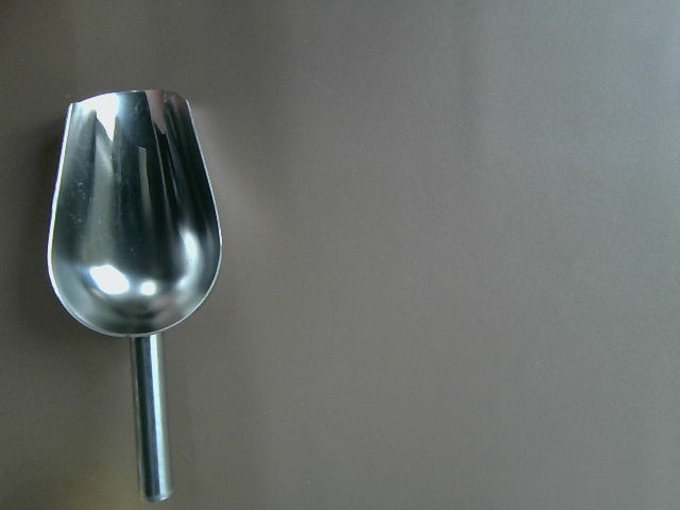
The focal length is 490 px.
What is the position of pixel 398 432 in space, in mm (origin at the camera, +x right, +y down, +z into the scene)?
(40, 124, 340)

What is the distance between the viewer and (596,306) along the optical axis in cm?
33.5

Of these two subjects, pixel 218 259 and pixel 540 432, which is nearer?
pixel 218 259

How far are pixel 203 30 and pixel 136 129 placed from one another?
74 mm

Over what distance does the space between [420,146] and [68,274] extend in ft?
0.742

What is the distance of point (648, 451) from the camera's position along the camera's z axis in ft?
1.146

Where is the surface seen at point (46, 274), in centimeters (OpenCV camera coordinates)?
(-19.2, 1.4, 31.8)

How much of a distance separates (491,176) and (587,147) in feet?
0.216

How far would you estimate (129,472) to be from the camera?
1.102 feet

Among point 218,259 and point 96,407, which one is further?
point 96,407

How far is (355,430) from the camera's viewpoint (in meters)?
0.339

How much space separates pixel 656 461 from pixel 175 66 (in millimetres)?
425

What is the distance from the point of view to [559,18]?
1.024 feet

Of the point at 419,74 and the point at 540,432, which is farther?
the point at 540,432

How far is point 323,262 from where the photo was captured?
32.5 centimetres

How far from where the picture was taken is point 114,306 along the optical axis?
11.39 inches

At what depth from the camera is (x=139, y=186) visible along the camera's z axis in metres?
0.299

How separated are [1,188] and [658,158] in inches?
16.80

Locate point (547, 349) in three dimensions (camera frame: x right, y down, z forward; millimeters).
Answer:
(142, 66, 337)

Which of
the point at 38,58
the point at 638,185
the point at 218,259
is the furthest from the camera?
the point at 638,185

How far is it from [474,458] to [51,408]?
29.1 cm

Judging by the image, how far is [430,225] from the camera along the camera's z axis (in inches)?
12.77

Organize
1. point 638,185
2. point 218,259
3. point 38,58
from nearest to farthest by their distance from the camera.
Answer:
point 218,259, point 38,58, point 638,185
